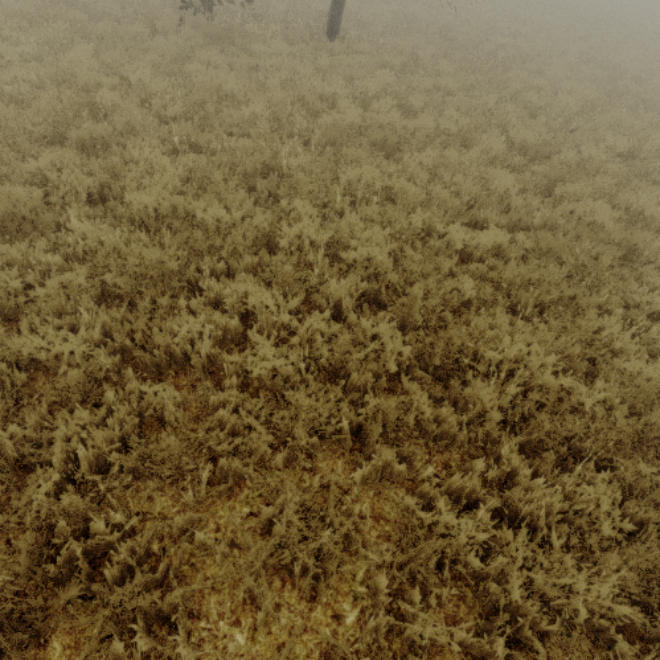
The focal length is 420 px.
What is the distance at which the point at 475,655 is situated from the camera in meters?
2.94

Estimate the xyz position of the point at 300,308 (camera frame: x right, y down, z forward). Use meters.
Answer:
(-0.32, -0.25, 4.67)

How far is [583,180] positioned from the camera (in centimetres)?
747

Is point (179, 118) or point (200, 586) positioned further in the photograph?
point (179, 118)

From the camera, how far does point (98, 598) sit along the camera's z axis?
2.64 metres

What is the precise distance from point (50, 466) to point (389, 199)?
552 centimetres

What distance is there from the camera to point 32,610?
8.56 feet

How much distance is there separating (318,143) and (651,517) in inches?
281

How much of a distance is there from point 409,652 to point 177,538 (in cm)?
174

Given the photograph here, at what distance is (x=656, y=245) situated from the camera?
21.0 ft

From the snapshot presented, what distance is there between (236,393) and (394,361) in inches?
61.5

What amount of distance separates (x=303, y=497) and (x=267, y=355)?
1259mm

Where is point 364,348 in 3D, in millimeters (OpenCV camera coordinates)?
(336, 169, 4180)

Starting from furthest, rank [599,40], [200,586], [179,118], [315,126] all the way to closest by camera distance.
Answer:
[599,40], [315,126], [179,118], [200,586]

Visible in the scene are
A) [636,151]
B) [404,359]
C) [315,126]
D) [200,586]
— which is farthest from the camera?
[636,151]

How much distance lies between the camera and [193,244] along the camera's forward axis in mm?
4743

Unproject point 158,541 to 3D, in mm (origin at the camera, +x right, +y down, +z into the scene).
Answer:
(-1232, 1503, 3109)

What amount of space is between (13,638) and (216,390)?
2062mm

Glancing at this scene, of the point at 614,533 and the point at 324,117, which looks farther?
the point at 324,117

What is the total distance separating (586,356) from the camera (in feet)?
15.3

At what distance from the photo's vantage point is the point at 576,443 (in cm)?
365

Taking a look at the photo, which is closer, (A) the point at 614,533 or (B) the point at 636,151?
(A) the point at 614,533

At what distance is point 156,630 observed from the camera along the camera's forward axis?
2778 millimetres
